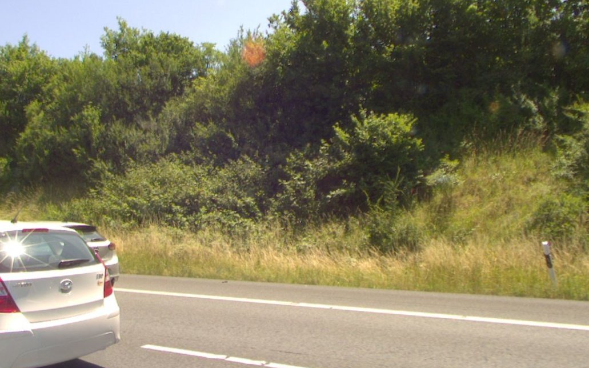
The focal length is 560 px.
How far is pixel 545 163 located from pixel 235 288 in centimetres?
1181

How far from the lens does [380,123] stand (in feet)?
65.3

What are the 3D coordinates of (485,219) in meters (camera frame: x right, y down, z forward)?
(5.31, 0.98, 17.03)

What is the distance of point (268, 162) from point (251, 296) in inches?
451

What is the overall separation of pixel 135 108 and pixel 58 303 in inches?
980

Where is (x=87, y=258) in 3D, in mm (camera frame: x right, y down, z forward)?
(-2037, 702, 5273)

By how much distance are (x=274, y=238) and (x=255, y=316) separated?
8.99 metres

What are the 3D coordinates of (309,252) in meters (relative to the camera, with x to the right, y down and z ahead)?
(0.42, 2.00, 17.12)

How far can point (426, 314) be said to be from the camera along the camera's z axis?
9163 mm

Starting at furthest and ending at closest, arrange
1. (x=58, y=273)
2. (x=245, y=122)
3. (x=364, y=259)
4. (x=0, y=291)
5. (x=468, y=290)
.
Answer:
(x=245, y=122) > (x=364, y=259) > (x=468, y=290) > (x=58, y=273) > (x=0, y=291)

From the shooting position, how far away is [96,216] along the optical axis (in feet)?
73.7

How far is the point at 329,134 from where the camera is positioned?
2438 cm

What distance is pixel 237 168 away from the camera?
853 inches

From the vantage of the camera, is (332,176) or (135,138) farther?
(135,138)

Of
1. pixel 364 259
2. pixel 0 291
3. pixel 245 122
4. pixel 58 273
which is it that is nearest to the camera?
pixel 0 291

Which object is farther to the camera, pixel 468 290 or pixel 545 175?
pixel 545 175

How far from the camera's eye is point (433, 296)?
11.4 m

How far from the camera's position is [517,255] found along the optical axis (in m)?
12.6

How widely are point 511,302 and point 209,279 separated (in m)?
6.98

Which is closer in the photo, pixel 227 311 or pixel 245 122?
pixel 227 311

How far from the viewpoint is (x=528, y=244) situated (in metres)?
14.5

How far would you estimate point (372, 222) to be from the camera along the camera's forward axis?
17.3 m

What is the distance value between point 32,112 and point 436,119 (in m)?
21.8
